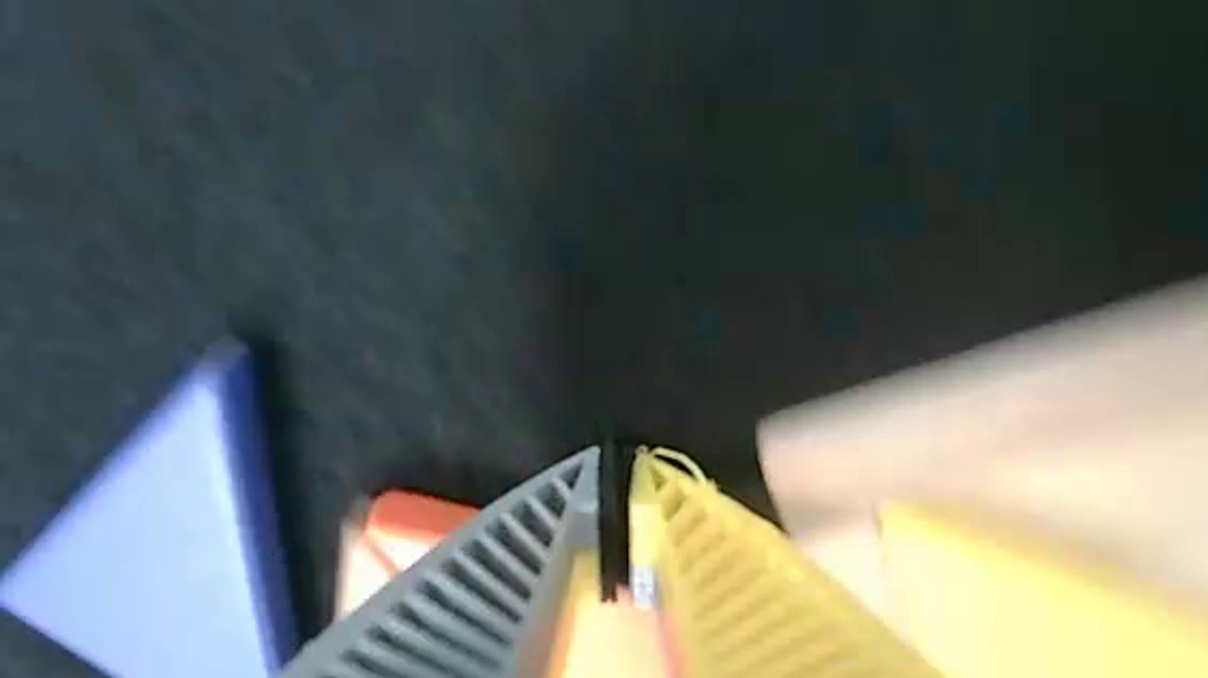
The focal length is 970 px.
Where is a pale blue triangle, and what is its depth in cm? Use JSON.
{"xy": [161, 546], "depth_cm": 11.2}
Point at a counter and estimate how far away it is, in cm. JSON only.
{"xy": [646, 84], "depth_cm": 9.2}
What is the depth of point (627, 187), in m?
0.096
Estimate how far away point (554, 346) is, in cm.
10.4
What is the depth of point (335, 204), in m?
0.097
